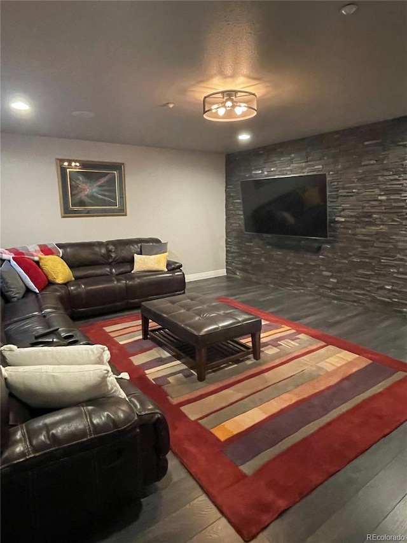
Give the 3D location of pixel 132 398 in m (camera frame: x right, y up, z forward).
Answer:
(-0.36, -0.64, 1.70)

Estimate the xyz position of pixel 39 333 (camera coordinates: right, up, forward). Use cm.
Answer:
(-118, -45, 244)

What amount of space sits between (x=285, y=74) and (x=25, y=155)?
368 cm

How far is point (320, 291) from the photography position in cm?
508

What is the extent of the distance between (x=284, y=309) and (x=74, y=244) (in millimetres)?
3115

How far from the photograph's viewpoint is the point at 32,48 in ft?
6.77

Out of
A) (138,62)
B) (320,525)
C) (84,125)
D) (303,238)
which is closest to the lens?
(320,525)

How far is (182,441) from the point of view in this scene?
6.82 feet

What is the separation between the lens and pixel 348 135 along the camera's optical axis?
4445 mm

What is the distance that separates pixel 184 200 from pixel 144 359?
3657 millimetres

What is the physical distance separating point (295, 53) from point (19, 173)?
3935 mm

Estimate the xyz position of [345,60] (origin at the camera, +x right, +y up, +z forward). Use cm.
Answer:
(98, 144, 232)

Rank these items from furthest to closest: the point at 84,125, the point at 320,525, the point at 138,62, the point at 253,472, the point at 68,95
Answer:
the point at 84,125 → the point at 68,95 → the point at 138,62 → the point at 253,472 → the point at 320,525

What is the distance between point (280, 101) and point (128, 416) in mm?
3034

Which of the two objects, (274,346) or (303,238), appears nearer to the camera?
(274,346)

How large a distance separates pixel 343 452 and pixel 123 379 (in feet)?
4.40

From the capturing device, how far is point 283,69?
2.43 m

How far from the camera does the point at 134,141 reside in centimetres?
506

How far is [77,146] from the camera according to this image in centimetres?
499

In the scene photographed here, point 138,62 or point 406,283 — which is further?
point 406,283

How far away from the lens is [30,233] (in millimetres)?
4824

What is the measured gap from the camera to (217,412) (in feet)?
7.68

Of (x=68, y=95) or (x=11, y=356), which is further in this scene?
(x=68, y=95)
